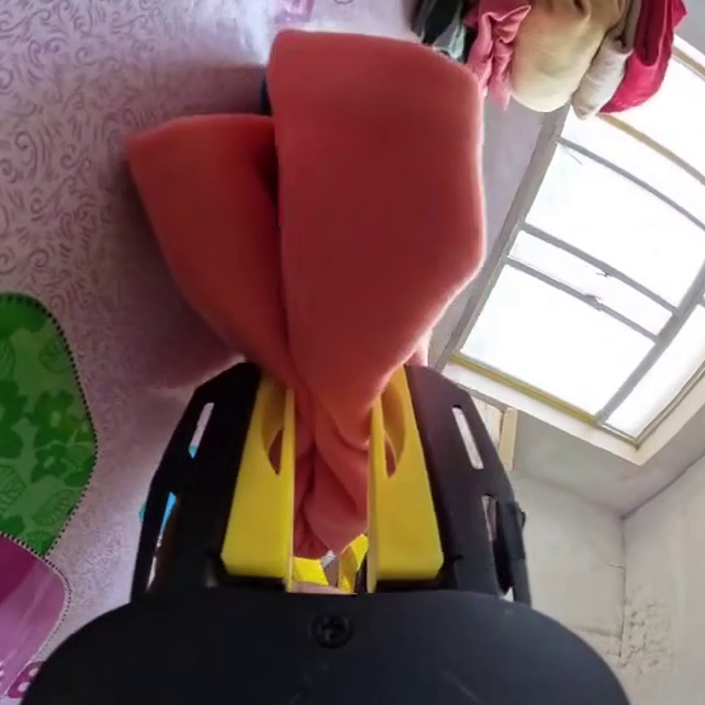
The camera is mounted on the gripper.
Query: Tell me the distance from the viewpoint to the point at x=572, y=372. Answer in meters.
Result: 2.71 m.
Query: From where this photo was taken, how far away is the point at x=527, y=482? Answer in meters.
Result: 3.02 m.
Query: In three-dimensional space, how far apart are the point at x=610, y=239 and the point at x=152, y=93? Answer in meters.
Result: 2.78 m.
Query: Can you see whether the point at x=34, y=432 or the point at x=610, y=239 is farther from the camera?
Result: The point at x=610, y=239.
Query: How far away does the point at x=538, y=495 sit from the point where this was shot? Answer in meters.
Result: 2.92 m.
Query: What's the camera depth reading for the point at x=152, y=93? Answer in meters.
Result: 0.11 m.
